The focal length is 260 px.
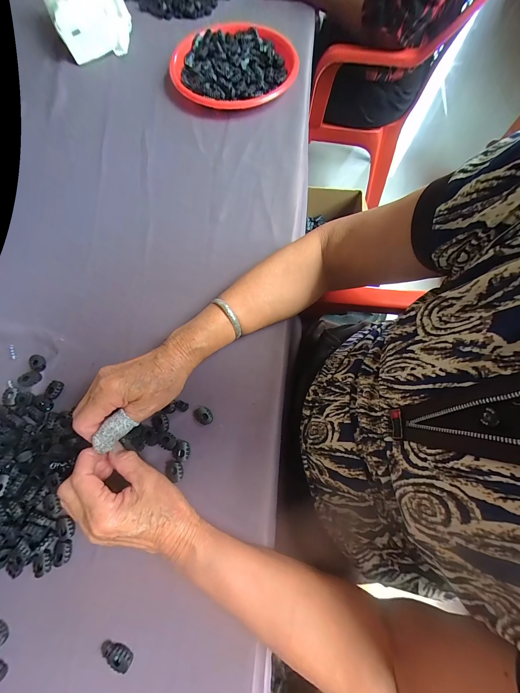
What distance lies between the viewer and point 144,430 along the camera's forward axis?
30.6cm

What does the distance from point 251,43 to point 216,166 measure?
28.0cm

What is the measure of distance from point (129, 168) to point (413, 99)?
764 mm

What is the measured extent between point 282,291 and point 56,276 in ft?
1.084

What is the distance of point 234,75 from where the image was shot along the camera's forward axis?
0.465 m

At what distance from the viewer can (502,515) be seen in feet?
0.519

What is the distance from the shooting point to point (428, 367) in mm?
219

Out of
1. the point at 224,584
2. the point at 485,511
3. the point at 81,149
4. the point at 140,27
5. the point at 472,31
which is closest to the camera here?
the point at 485,511

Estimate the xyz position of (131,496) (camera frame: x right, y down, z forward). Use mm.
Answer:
(-116, 136, 237)

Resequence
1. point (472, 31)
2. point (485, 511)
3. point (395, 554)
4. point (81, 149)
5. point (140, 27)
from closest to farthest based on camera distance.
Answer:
1. point (485, 511)
2. point (395, 554)
3. point (81, 149)
4. point (140, 27)
5. point (472, 31)

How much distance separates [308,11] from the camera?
52.9 centimetres

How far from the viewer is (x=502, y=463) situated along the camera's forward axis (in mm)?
162

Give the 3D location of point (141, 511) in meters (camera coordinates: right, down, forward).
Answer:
(-0.106, 0.146, 0.232)

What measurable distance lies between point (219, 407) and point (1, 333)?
313 mm

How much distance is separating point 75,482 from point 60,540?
0.113m

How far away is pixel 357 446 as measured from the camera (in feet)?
0.908

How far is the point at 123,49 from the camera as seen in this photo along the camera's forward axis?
0.515 m

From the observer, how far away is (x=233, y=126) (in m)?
0.444

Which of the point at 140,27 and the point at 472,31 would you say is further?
the point at 472,31

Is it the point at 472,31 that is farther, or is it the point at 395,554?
the point at 472,31

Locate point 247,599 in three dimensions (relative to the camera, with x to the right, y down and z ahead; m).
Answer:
(-0.011, 0.224, 0.232)

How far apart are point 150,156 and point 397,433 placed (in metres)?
0.549

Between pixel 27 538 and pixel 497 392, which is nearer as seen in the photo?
pixel 497 392
